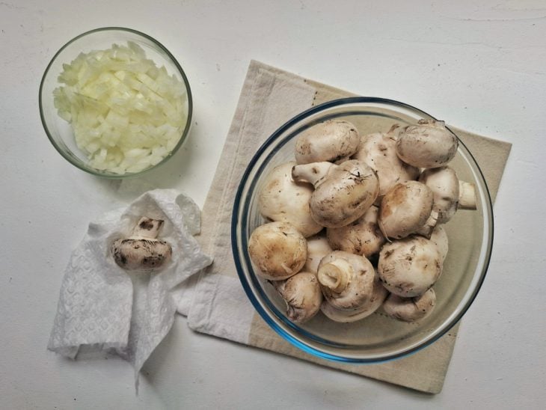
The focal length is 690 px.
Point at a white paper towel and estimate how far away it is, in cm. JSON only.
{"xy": [121, 291], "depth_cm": 61.1}
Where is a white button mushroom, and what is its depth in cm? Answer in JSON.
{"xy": [339, 190], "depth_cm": 48.4}
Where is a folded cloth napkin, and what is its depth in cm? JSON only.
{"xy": [222, 281], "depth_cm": 61.3}
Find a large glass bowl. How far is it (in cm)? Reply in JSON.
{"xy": [375, 326], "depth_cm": 55.7}
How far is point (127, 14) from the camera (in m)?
0.64
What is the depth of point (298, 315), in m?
0.51
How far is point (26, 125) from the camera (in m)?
0.64
